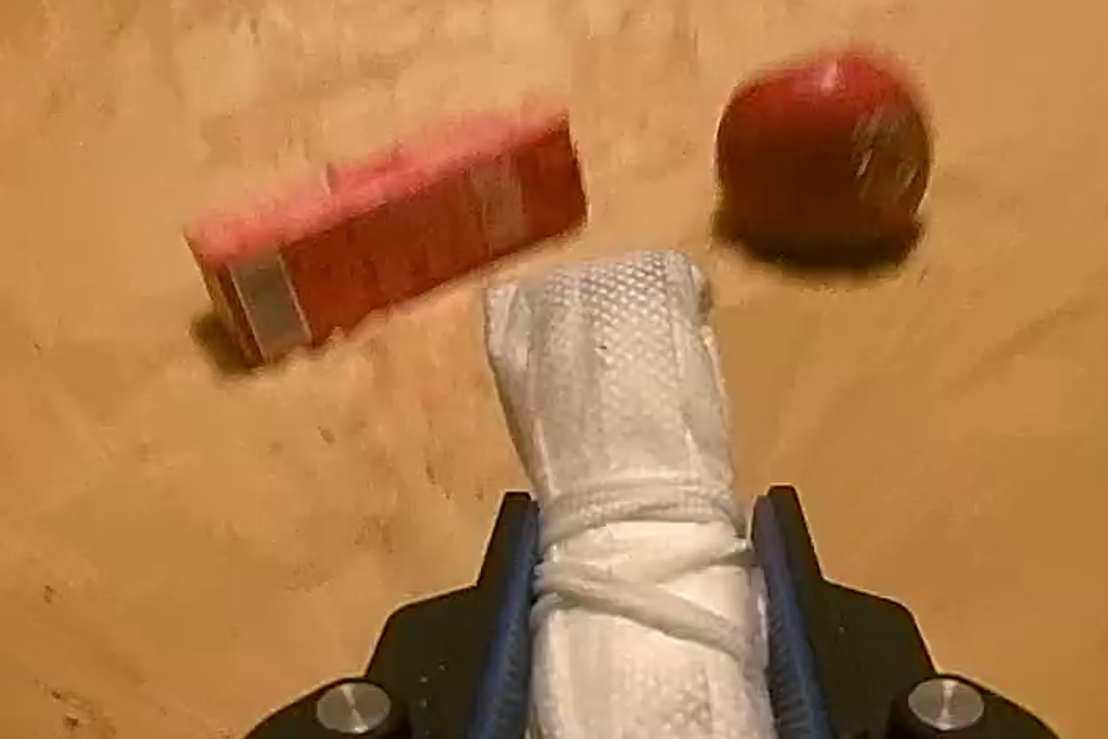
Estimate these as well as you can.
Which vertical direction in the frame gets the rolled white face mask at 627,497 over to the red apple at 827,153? up
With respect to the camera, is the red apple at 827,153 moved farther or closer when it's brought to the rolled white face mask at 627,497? closer
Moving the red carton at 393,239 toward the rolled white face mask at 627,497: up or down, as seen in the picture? down
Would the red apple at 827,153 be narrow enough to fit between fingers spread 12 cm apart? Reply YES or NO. YES.
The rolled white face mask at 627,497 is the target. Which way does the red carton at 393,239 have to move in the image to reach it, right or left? right
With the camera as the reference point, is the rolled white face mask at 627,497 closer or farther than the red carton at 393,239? closer
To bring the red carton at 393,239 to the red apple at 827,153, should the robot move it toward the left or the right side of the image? right
